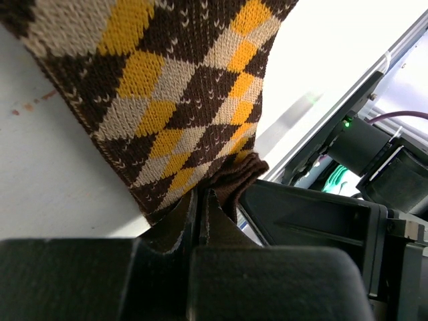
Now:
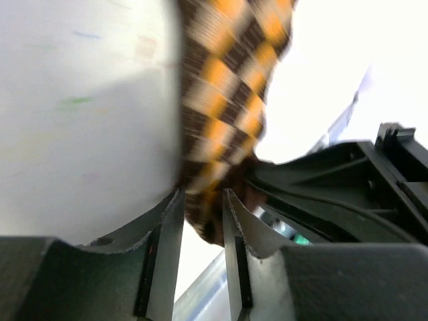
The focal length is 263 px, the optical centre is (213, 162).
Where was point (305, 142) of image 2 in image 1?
[351, 79]
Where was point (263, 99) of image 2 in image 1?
[257, 79]
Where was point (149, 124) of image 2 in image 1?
[54, 175]
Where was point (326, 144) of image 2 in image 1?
[385, 69]
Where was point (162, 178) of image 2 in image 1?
[114, 204]
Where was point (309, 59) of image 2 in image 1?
out of view
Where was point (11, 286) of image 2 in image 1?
on the gripper
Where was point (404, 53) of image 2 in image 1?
out of view
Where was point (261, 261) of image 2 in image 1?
on the gripper
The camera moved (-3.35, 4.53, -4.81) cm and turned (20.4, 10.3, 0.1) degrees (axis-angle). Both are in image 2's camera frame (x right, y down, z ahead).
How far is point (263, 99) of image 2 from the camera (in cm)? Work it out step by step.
In image 1: (257, 79)
Lens distortion: small
Without the rotation = (257, 79) rotated by (-20.4, -10.3, -0.1) degrees = (208, 176)
Disparity in y = 176 − 99 = 77 px
Pixels from centre = 176 − 162 = 14 px
Depth = (focal length × move down − pixels from centre × move ahead) / disparity = (263 × 4.53 − 14 × (-4.81)) / 77 = (1191.39 − (-67.34)) / 77 = 1258.73 / 77 = 16.3 cm
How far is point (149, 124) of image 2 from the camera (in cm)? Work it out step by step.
In image 1: (54, 175)
Lens distortion: small
Without the rotation = (54, 175) rotated by (-20.4, -10.3, -0.1) degrees = (-40, 286)
Disparity in x = -40 − 149 = -189 px
Pixels from centre = -40 − 213 = -253 px
Depth = (focal length × move right − pixels from centre × move ahead) / disparity = (263 × (-3.35) − (-253) × (-4.81)) / (-189) = (-881.05 − 1216.93) / (-189) = -2097.98 / (-189) = 11.1 cm
